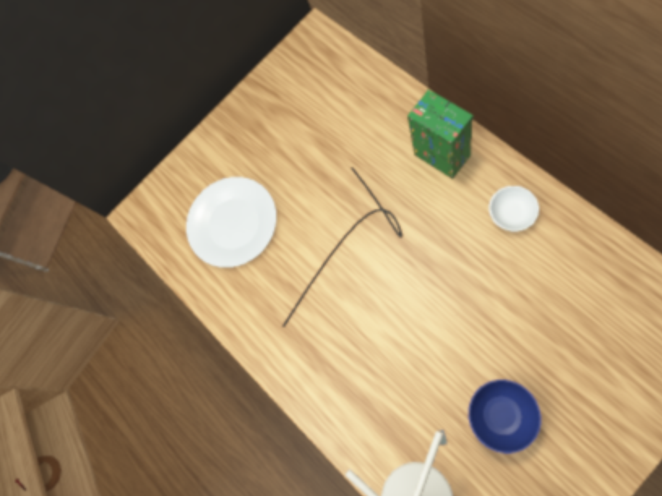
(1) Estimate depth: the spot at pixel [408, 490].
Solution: Roughly 1.002m.
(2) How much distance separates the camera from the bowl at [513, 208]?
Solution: Roughly 1.095m.
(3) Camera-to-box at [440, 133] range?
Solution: Roughly 0.982m.
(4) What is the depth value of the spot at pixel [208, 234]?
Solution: Roughly 1.208m.
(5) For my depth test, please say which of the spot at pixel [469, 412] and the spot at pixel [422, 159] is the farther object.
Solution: The spot at pixel [422, 159].
